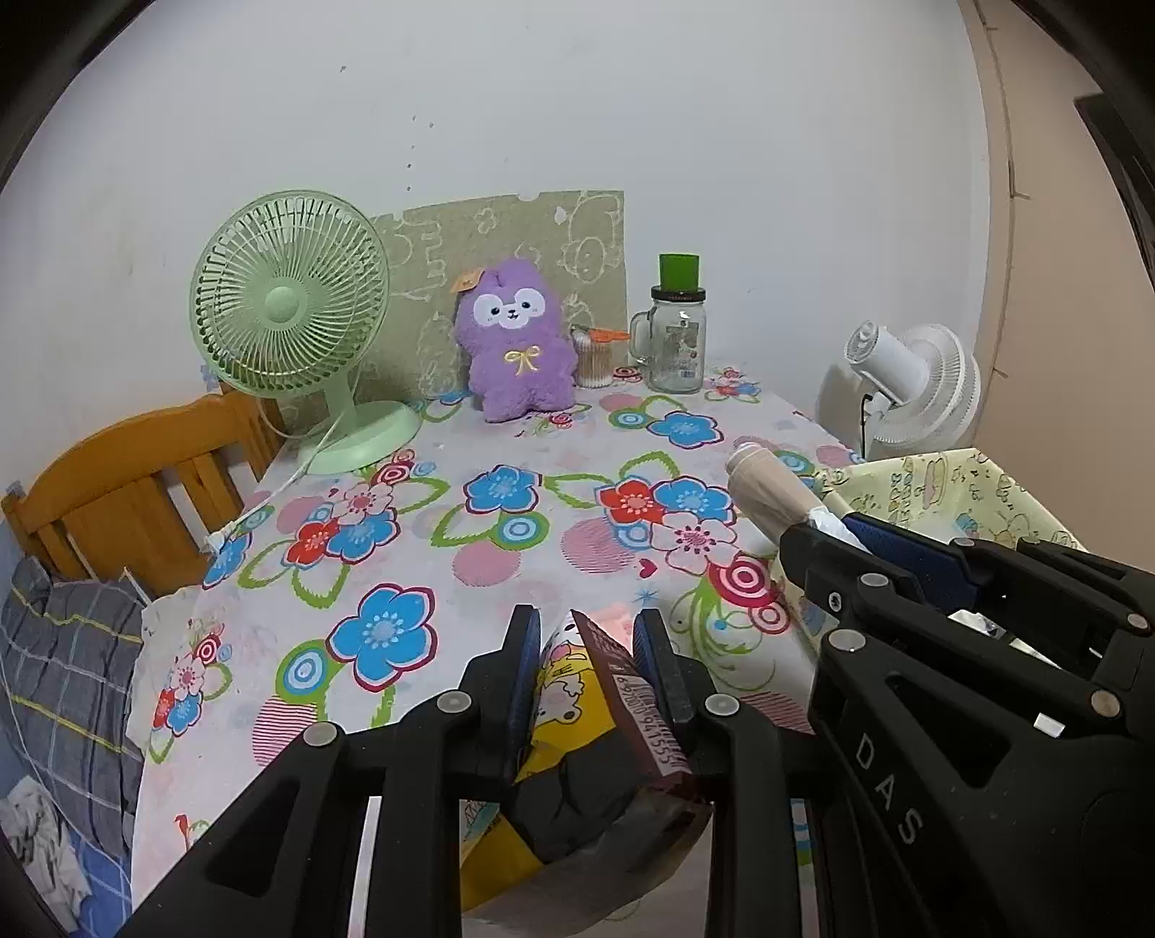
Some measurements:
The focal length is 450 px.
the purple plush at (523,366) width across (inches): 5
